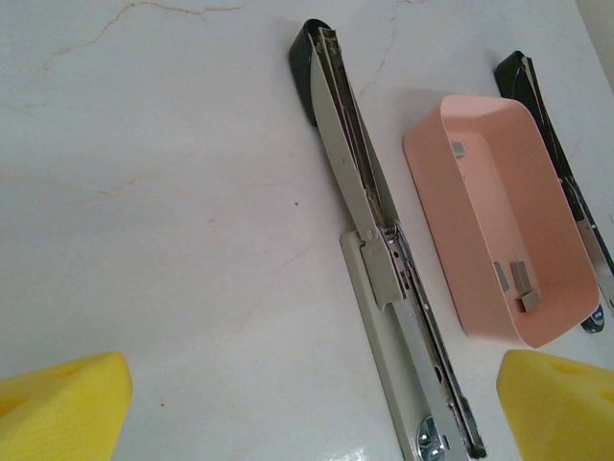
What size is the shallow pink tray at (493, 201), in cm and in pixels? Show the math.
Real span ≈ 18.2 cm
Edge pixels: (459, 95), (542, 345)
Apparent span = √((542 - 459)² + (345 - 95)²) = 263 px
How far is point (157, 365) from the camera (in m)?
0.165
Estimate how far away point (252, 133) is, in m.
0.223
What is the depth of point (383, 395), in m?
0.221
